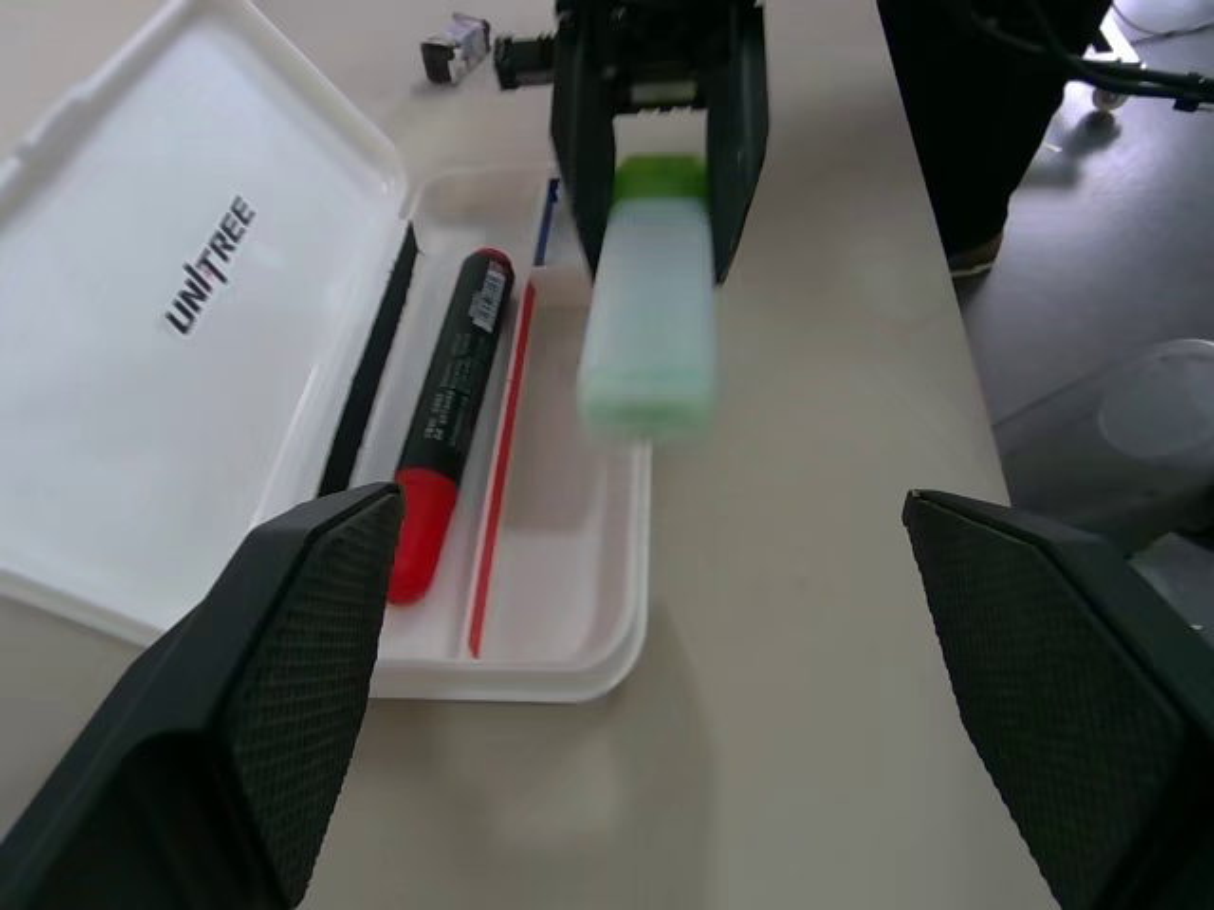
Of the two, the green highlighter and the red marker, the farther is the red marker.
